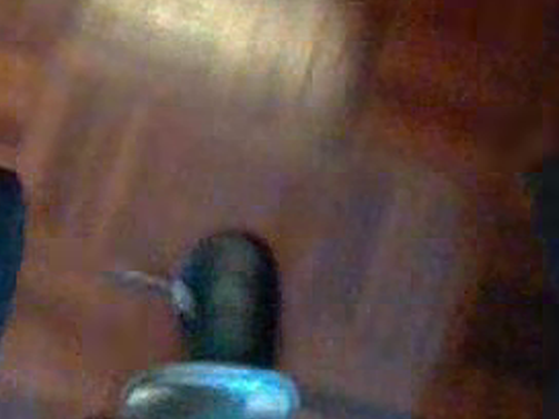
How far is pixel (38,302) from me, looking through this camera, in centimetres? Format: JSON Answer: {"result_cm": 62.8}
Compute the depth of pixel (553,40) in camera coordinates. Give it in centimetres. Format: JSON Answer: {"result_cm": 61.9}
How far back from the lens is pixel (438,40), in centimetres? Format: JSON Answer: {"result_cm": 62.3}
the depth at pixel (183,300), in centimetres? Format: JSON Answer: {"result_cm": 61.8}
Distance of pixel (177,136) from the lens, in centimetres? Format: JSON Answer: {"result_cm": 62.9}
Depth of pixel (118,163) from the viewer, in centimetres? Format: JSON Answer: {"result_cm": 62.8}
